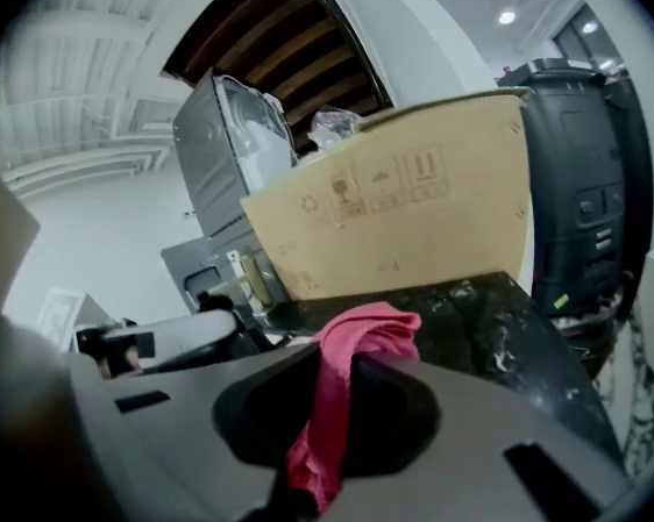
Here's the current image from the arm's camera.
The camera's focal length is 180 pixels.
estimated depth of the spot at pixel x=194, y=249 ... 191.6 centimetres
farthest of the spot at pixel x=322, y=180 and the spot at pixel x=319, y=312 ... the spot at pixel x=319, y=312
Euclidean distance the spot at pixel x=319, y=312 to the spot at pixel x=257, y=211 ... 24.0 centimetres
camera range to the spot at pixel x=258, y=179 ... 68.9 centimetres
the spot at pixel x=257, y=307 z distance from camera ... 40.4 centimetres
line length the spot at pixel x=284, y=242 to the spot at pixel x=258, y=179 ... 50.0 centimetres
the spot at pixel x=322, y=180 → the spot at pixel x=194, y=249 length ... 233.5 centimetres
